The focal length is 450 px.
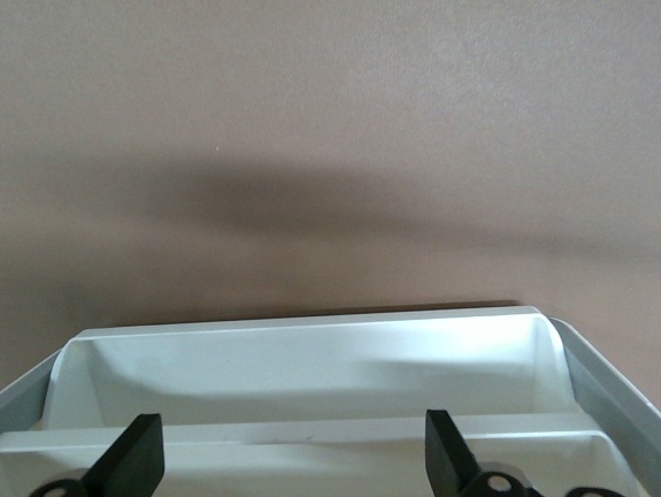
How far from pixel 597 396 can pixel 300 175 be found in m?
0.16

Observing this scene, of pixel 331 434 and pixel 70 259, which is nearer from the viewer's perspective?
pixel 331 434

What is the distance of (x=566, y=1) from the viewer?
0.654ft

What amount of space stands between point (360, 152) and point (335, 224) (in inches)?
1.56

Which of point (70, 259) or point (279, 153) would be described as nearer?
point (279, 153)

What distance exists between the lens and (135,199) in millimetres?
240

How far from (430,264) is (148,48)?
0.18 meters

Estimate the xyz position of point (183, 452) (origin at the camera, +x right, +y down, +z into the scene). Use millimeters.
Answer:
(-58, 80, 173)

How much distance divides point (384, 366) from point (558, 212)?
4.66 inches

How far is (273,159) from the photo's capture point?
9.01 inches

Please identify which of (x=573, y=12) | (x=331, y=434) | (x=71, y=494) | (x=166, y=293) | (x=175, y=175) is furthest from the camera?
(x=166, y=293)

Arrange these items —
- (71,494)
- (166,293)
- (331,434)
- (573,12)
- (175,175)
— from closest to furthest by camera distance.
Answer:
(71,494) → (331,434) → (573,12) → (175,175) → (166,293)

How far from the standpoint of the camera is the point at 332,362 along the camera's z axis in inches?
9.27

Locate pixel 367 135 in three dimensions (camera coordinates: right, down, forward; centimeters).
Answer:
(1.8, -5.6, 22.2)

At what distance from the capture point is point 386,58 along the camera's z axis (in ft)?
0.69

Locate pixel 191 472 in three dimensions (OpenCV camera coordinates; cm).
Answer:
(-5.6, 8.9, 17.5)

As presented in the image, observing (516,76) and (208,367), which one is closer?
(516,76)

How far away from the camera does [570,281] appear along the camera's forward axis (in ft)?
0.77

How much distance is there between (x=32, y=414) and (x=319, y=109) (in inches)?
8.07

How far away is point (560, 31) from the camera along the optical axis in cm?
20.3

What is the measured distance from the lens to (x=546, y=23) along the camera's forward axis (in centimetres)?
20.2

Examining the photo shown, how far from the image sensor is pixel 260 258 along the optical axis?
0.24 meters

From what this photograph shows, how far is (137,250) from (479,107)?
0.643ft
